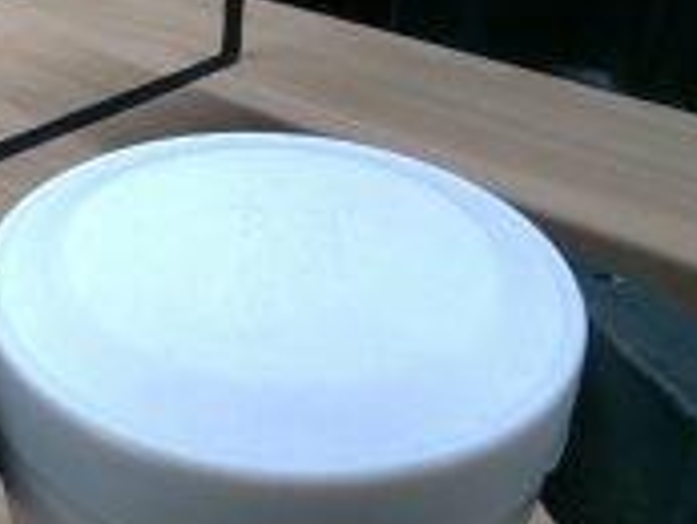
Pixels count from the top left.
Quick one: depth of the jar @ 275,344?
74 millimeters
the depth at the spot at 30,356?
70 millimeters
Guess how far the spot at 171,405 is from the lens.
67 millimeters
From this vantage point, how far off is the spot at 86,300?
76 millimeters
Report the depth value at the spot at 267,332.
75 millimeters
